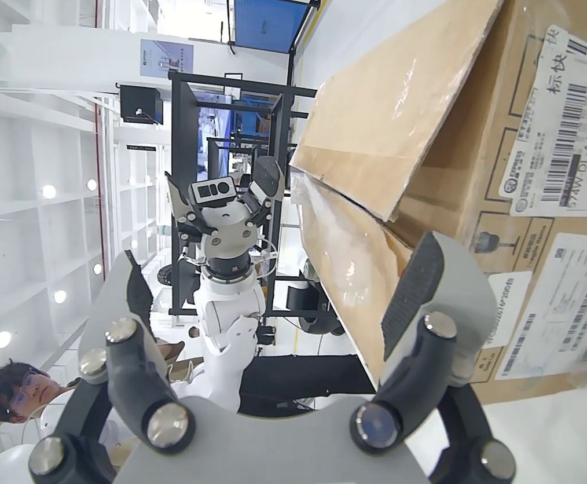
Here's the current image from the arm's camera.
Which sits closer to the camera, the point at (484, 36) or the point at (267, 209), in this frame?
The point at (484, 36).
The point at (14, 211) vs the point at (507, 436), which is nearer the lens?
The point at (507, 436).
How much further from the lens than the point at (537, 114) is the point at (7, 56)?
2.683 meters.
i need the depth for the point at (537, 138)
0.127 meters.
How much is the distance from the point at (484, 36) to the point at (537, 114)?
0.045 meters.
